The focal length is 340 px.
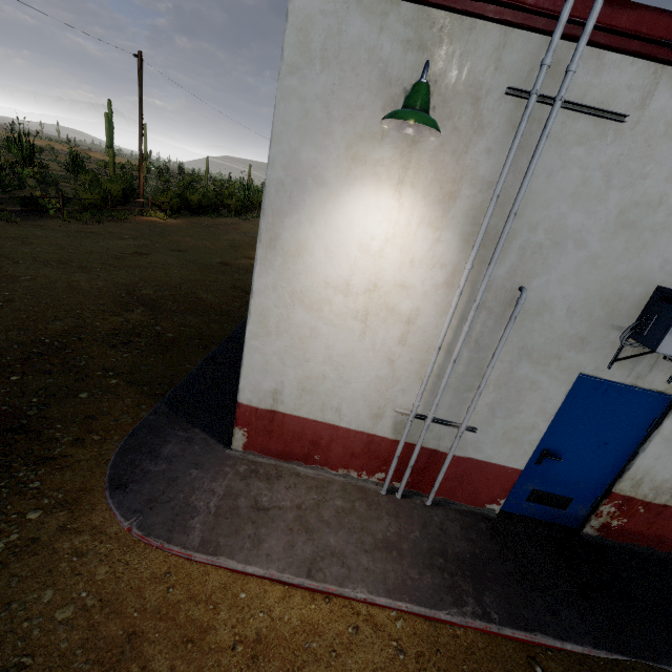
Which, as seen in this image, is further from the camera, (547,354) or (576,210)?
(547,354)

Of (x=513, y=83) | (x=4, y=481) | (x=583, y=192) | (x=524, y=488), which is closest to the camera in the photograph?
(x=513, y=83)

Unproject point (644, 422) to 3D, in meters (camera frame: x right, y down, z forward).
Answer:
(3.52, 0.99, 3.84)

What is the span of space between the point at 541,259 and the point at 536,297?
14.7 inches

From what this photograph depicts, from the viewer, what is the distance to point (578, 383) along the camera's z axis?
3734 millimetres

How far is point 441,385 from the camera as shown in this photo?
145 inches

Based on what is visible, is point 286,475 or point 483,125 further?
point 286,475

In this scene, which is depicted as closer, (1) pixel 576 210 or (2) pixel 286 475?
(1) pixel 576 210

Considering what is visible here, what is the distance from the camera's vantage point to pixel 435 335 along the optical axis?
360cm

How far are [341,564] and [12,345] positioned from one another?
19.9 feet

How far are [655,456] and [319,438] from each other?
3946mm

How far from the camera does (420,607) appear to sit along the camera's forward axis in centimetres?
320

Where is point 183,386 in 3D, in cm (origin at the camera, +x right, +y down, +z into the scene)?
(-247, 82, 542)

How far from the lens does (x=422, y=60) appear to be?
2719 millimetres

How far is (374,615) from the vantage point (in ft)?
10.2

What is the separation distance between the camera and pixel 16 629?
2461 mm

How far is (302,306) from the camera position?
11.8 ft

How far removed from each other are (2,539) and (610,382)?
613cm

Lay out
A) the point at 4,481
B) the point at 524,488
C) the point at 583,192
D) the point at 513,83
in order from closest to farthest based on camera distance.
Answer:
the point at 513,83
the point at 583,192
the point at 4,481
the point at 524,488

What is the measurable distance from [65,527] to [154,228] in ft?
52.2

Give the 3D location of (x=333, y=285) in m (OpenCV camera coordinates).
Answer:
(-0.03, -0.53, 3.49)

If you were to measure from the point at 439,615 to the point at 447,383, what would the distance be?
7.27 ft

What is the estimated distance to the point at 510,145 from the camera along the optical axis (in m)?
2.89
